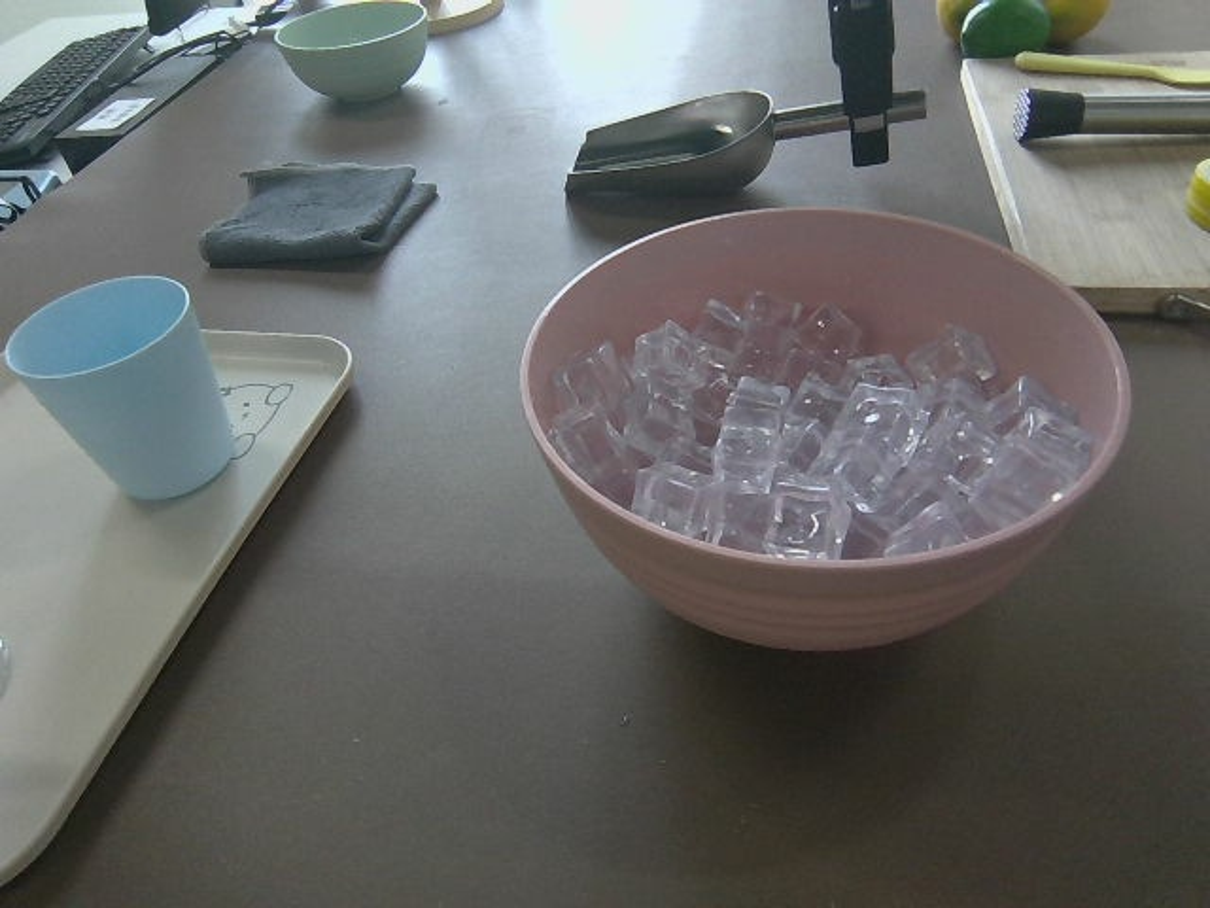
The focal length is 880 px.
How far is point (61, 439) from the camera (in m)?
0.460
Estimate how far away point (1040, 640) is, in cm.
32.1
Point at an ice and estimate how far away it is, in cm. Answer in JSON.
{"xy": [815, 445], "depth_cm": 30.9}
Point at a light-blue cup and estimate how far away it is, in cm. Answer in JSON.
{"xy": [123, 383], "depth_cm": 36.4}
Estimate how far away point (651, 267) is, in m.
0.370
